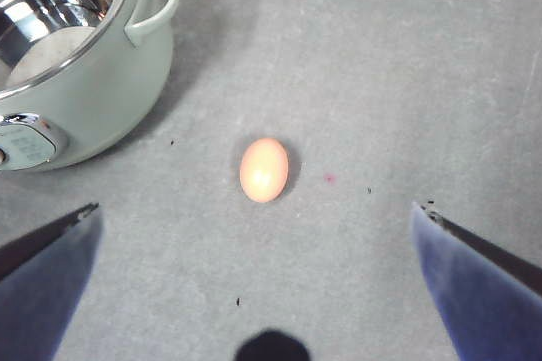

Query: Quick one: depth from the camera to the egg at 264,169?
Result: Its depth is about 0.385 m.
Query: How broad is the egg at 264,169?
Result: Around 0.044 m, I'd say.
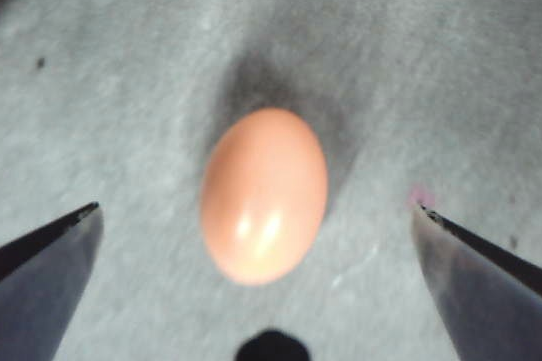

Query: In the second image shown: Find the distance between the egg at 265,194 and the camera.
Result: I'd estimate 0.145 m.
